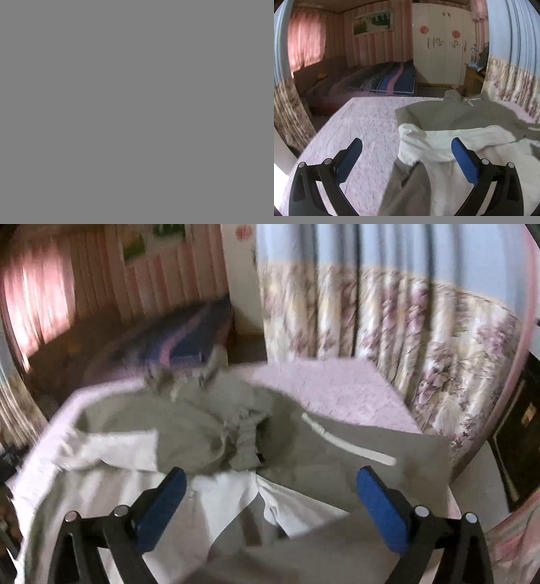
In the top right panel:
What's the z-distance of the white wardrobe at (440, 45) from the camera? Spell it out. -> eighty-three inches
What's the z-distance of the pink bedspread at (363, 117) from the camera? Spell it out. -> fifteen inches
What's the z-distance of the point at (431, 143) from the camera? Spell it out. -> ten inches
